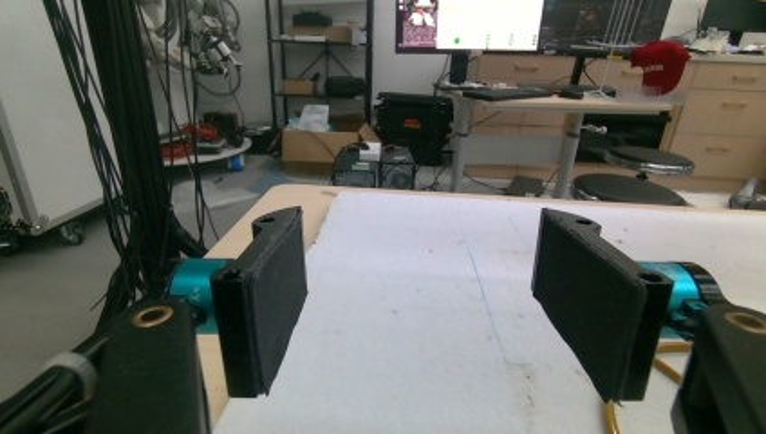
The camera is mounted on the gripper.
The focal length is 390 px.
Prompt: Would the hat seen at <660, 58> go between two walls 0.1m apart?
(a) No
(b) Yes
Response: (a)

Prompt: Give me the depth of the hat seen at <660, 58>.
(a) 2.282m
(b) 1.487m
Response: (b)

